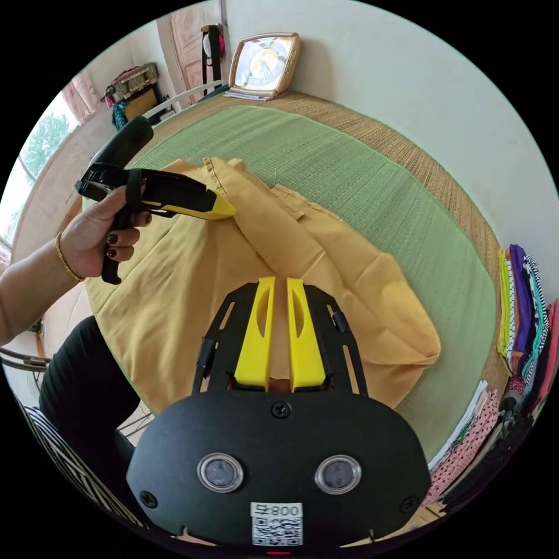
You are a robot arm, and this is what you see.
Q: Tell me if the surface at (221, 146) is farther away than the surface at (187, 403). (Y/N)
A: Y.
Q: Tell me the distance from the viewpoint to the surface at (359, 314). Report lengths in cm. Round it. Reply in plain English.
A: The camera is separated from the surface at (359, 314) by 18 centimeters.
Q: How far away does the surface at (160, 234) sit from the point where this was shot in cm? Round it. Reply in plain English.
A: The surface at (160, 234) sits 21 centimeters from the camera.
Q: the surface at (380, 198) further than 10 centimeters from cam
(Y/N)
A: Y.
